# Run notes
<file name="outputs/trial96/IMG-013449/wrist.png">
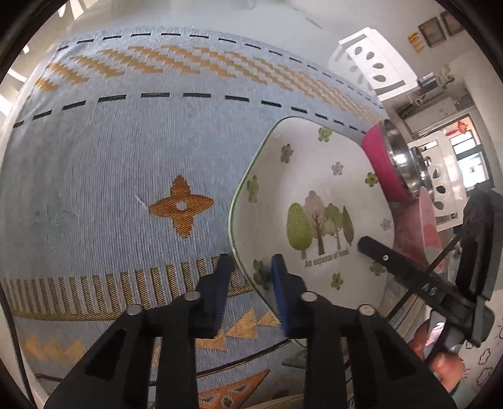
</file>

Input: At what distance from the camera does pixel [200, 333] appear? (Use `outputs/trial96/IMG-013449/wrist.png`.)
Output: Its depth is about 0.064 m.
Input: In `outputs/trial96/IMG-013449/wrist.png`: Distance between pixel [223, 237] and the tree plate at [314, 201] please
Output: About 0.089 m, straight-line.
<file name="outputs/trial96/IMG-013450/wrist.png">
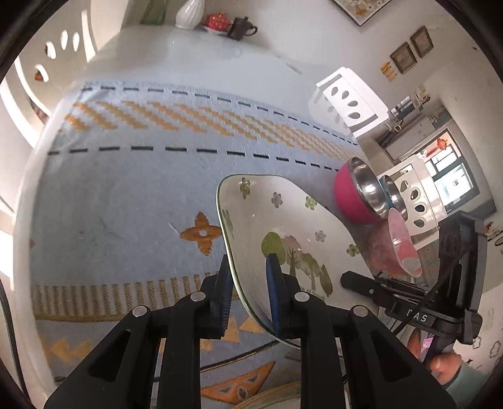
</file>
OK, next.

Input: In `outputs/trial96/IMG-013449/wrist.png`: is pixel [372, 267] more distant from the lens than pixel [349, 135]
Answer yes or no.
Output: no
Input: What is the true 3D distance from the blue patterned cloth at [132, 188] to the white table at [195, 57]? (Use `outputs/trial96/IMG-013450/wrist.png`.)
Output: My estimate is 0.378 m.
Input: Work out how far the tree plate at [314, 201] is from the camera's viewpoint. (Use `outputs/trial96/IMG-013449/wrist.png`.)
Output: Close to 0.168 m.
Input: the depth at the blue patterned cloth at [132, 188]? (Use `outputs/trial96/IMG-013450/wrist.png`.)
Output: The depth is 0.161 m.
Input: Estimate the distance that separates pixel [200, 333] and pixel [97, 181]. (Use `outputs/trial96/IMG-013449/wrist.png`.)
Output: ~0.115 m
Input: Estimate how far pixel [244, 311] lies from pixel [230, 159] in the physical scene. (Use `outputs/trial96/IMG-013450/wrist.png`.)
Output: ~0.177 m
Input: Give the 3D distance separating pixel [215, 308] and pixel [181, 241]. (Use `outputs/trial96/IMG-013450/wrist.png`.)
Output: approx 0.105 m
